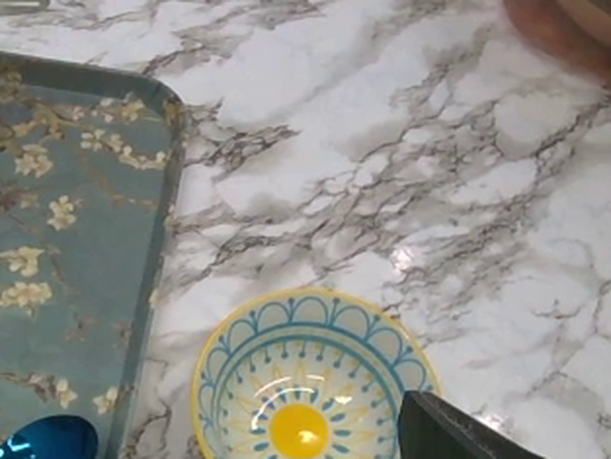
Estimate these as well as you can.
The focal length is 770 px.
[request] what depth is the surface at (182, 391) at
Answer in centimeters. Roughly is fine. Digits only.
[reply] 41
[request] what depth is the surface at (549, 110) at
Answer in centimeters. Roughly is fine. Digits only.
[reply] 58
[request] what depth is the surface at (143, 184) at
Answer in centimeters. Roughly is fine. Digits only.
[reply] 48
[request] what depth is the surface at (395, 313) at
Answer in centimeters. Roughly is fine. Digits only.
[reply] 46
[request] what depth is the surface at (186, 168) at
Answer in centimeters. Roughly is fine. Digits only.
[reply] 49
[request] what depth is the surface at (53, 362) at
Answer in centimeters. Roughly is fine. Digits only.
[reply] 40
